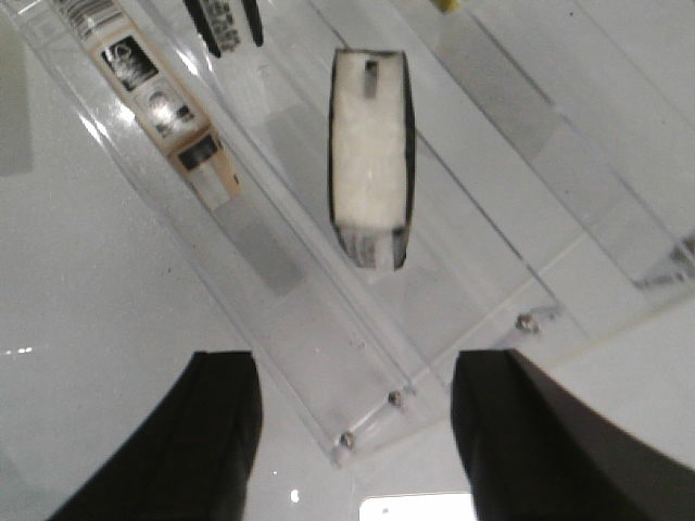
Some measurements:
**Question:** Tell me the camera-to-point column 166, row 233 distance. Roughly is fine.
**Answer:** 0.30 m

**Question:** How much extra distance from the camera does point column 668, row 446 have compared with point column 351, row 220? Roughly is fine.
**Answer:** 0.14 m

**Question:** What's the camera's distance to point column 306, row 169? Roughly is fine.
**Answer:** 0.31 m

